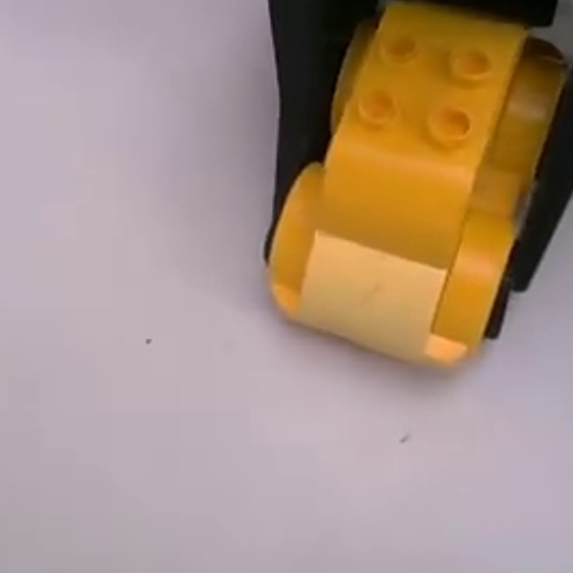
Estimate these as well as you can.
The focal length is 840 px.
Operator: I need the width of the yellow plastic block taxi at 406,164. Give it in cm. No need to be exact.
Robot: 5 centimetres
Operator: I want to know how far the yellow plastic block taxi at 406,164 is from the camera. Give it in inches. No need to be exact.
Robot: 7 inches
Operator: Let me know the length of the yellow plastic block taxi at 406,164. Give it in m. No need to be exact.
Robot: 0.08 metres
